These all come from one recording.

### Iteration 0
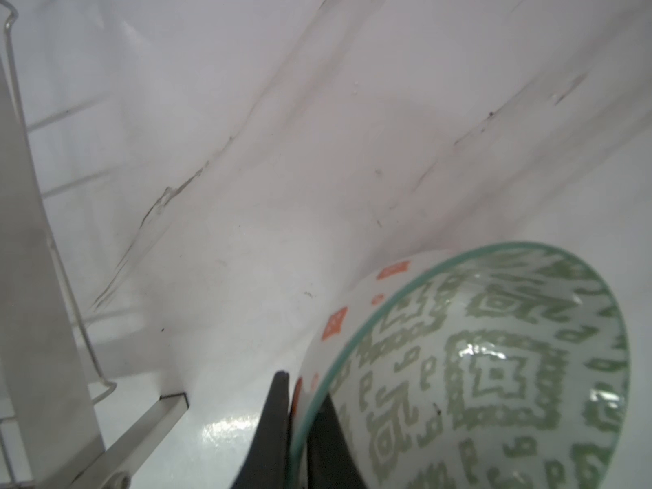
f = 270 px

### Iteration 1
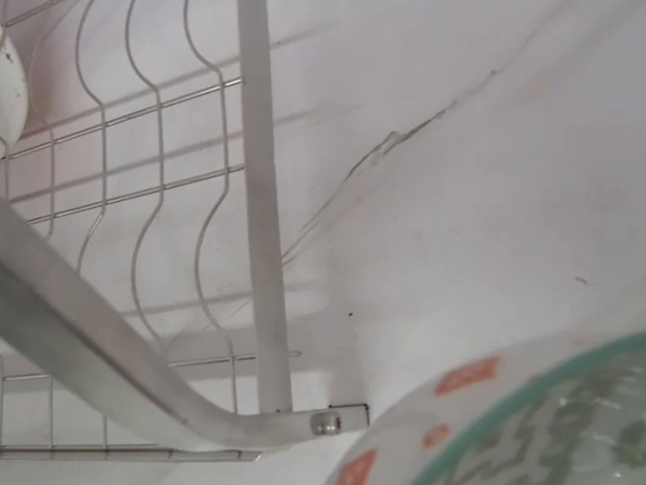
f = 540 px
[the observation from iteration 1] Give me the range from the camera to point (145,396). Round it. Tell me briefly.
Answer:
Roughly 0.11 m.
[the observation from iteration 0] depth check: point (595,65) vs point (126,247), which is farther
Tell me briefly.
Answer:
I'd go with point (126,247).
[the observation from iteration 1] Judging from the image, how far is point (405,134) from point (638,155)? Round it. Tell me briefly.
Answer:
They're about 0.10 m apart.
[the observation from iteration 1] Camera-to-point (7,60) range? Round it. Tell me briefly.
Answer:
Around 0.33 m.
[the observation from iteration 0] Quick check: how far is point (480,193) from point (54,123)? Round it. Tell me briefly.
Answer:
Roughly 0.26 m in a straight line.
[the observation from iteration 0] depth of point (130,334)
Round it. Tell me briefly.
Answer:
I'd estimate 0.17 m.
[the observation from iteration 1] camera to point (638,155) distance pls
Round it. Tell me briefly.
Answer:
The depth is 0.23 m.
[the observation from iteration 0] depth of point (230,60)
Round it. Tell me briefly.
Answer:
I'd say 0.14 m.
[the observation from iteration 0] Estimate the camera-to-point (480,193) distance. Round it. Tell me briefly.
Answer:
That's 0.15 m.
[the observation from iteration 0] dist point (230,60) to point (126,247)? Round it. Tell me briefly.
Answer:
My estimate is 0.12 m.
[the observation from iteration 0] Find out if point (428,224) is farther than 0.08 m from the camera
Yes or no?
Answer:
yes
